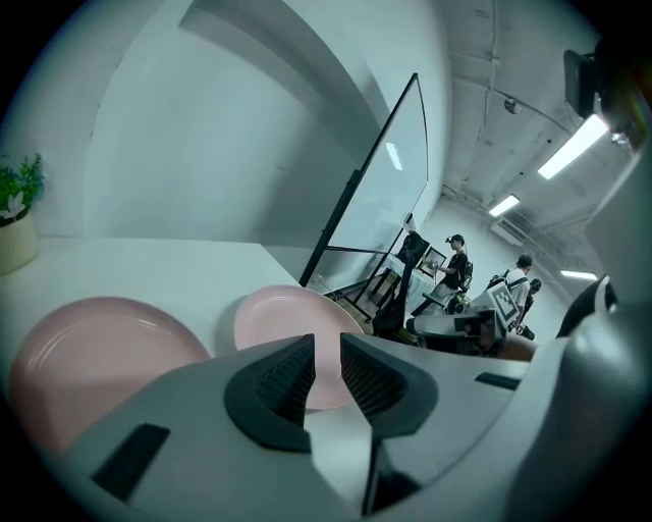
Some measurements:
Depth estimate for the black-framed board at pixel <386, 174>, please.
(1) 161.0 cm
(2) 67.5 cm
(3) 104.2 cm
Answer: (2) 67.5 cm
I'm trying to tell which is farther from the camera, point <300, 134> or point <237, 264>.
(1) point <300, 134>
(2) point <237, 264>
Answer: (1) point <300, 134>
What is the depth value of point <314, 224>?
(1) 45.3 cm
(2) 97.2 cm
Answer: (2) 97.2 cm
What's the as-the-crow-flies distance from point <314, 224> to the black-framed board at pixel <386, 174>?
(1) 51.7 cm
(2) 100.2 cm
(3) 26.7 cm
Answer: (1) 51.7 cm
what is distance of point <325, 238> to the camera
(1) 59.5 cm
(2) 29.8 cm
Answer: (1) 59.5 cm
